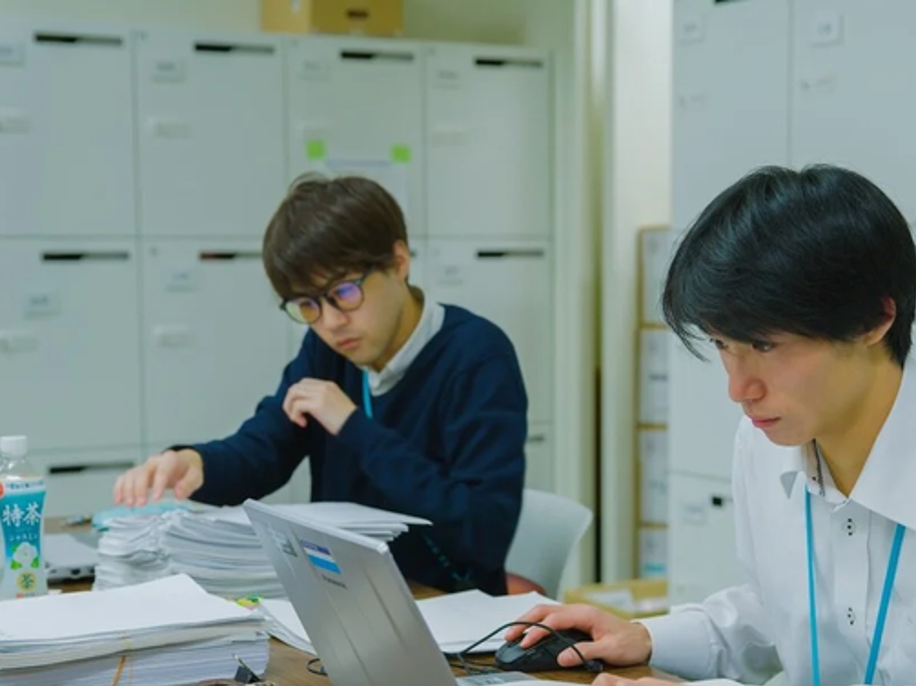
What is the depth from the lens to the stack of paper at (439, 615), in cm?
179.6
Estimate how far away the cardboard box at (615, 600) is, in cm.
427.0
